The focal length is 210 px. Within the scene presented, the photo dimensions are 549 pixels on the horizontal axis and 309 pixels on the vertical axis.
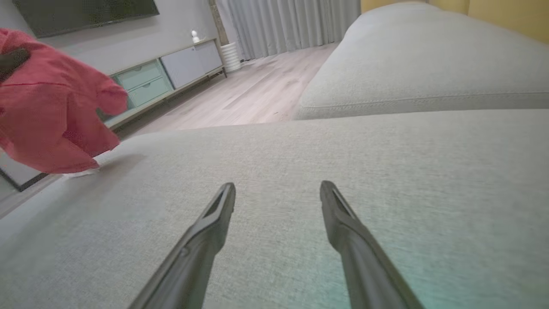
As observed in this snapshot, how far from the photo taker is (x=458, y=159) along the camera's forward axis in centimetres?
16.7

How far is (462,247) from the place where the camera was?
112 millimetres

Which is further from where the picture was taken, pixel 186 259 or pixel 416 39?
pixel 416 39

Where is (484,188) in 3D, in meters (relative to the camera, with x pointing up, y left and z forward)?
(-0.011, -0.142, 0.138)

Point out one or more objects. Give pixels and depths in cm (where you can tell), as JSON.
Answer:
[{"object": "garment", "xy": [52, 111]}, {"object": "wooden floor", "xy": [249, 99], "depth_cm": 179.8}, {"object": "grey cushion", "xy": [300, 171], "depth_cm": 20.2}, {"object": "low cabinet", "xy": [171, 81], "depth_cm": 212.8}]

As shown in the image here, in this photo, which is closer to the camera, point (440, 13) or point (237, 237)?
point (237, 237)

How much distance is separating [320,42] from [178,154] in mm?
3512

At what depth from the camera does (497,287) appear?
0.309 feet

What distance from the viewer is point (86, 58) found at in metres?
1.744

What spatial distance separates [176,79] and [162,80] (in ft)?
0.503

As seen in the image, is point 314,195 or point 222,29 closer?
point 314,195

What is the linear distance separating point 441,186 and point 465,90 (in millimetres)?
320

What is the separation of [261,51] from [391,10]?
263.0 centimetres

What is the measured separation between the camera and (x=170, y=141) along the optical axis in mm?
386

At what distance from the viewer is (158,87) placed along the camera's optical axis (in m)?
2.027

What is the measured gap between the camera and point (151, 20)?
2227mm

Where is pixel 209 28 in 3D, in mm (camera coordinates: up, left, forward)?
(2022, 925, 2948)

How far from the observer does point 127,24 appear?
6.639 ft
